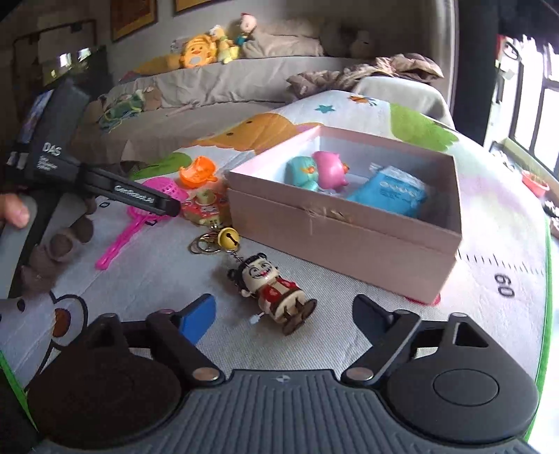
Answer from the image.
- Along the viewing direction, how far away is the wind-up doll keychain @ (x=270, y=292)? Reply in plain English.
- The distance from the camera to the wind-up doll keychain @ (x=270, y=292) is 6.7 inches.
- Kindly provide the distance between pixel (x=452, y=216) and the pink box @ (x=343, y=237). Reply in plain English.
- The distance of pixel (x=452, y=216) from the pink box @ (x=343, y=237) is about 3.9 inches.
- Measure pixel (x=465, y=161) to the wind-up doll keychain @ (x=270, y=292), straight line. Reply in plain English.
- Pixel (x=465, y=161) and the wind-up doll keychain @ (x=270, y=292) are 16.7 inches apart.
- camera distance: pixel (x=292, y=240) less than the pink box @ (x=343, y=237)? (yes/no)
- no
- Which one is less deep in the scene, pixel (x=429, y=241) or pixel (x=465, y=161)? Reply in plain English.
- Depth-wise, of pixel (x=429, y=241) and pixel (x=465, y=161), the nearer is pixel (x=429, y=241).
- Which is nearer in depth, pixel (x=200, y=42) or pixel (x=276, y=293)? Reply in plain English.
- Of pixel (x=276, y=293) and pixel (x=200, y=42), the one nearer the lens is pixel (x=276, y=293).
- Estimate how far from the lens pixel (x=452, y=216) is. Reply in plain English.
- The estimated depth of pixel (x=452, y=216) from the camera is 7.3 inches.
